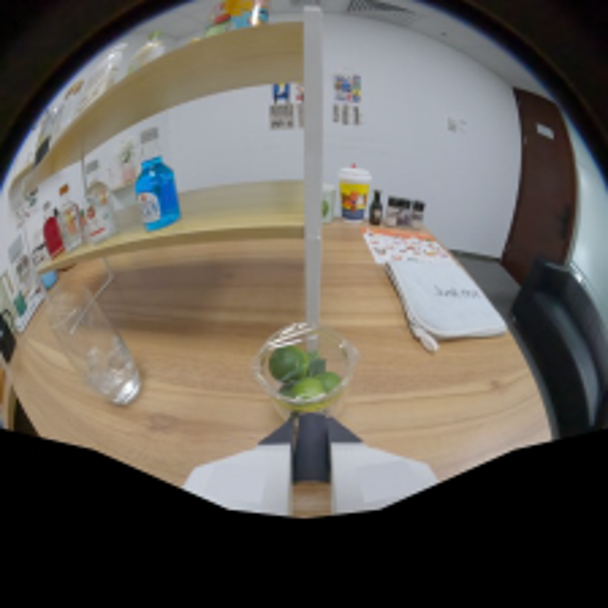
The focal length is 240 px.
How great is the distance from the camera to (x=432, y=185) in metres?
1.69

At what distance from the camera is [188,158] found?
1580 millimetres

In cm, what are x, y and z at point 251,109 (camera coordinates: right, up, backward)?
(-41.8, 154.3, -133.8)

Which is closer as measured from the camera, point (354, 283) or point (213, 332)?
point (213, 332)

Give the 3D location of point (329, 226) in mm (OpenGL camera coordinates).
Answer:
(65, 203, -582)

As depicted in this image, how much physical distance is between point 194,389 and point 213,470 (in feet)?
0.61

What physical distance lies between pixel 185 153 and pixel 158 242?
2.08 m

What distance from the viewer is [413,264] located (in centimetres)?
39.6

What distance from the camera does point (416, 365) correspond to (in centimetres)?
25.5

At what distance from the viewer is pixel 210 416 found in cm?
20.8

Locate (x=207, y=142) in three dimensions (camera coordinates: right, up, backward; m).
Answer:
(-0.806, 1.365, -1.502)

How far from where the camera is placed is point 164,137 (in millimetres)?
1339

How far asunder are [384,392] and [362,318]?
11.5cm

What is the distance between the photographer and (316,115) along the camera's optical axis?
10.7cm

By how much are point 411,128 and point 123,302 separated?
2152 millimetres

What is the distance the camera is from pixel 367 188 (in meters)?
0.53

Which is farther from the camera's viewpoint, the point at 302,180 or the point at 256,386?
the point at 302,180

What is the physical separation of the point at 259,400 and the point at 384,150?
79.21 inches

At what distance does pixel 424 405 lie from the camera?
0.697 ft

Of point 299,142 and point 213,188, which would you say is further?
point 299,142

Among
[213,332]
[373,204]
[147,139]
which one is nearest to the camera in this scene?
[147,139]

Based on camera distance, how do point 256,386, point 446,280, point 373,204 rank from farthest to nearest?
point 373,204
point 446,280
point 256,386

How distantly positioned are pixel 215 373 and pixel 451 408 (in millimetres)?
269
